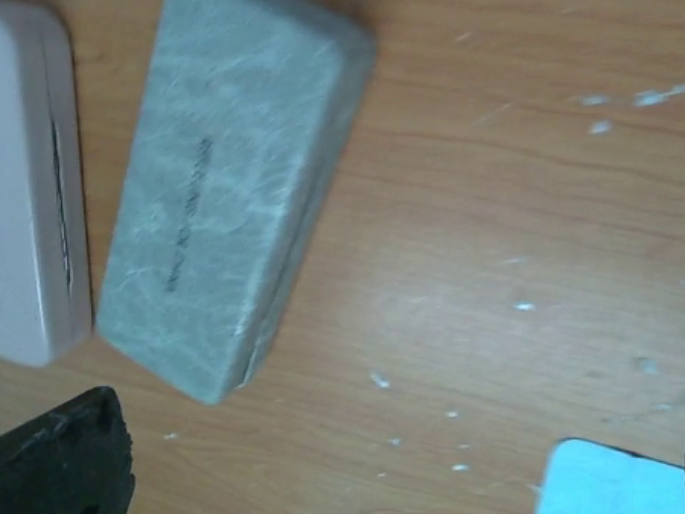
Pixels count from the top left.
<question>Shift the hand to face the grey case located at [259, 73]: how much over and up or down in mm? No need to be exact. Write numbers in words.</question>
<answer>left: forty-seven millimetres / up: twenty-five millimetres</answer>
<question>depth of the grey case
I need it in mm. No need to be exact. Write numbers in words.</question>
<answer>one hundred eighty-seven millimetres</answer>
